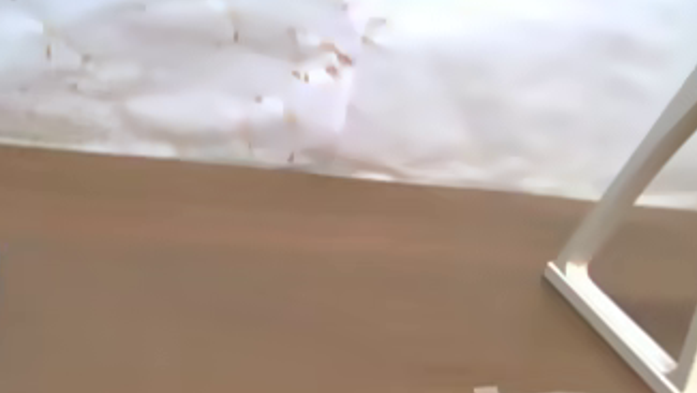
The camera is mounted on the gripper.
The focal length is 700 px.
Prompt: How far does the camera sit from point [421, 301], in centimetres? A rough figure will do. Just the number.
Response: 49

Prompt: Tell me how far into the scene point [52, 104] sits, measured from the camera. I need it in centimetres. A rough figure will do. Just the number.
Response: 55

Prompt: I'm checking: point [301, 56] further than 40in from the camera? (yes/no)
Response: no

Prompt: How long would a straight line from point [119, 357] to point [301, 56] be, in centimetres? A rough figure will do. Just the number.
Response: 34

